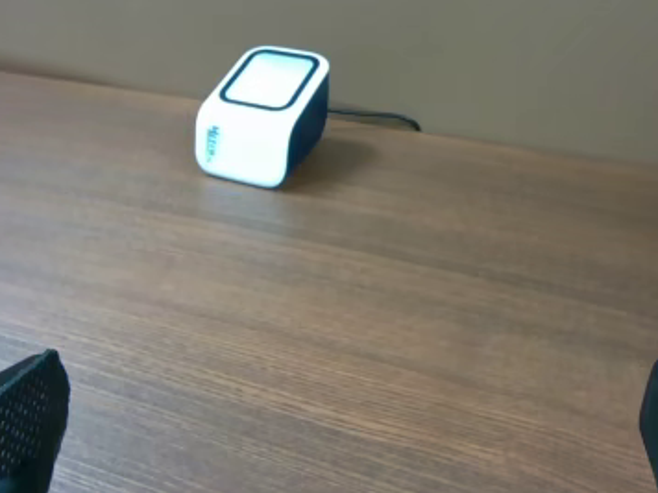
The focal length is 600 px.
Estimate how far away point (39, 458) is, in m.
0.09
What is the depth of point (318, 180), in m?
0.53
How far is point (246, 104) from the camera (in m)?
0.51
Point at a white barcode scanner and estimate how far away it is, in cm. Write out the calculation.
Position in the image: (263, 111)
Opposite edges: (203, 102), (325, 127)
Apparent size = √((325 - 203)² + (127 - 102)²) = 125 px
True size ≈ 11.1 cm
Distance from the camera = focal length × true size / apparent size = 600 × 11.1 / 125 = 53.3 cm
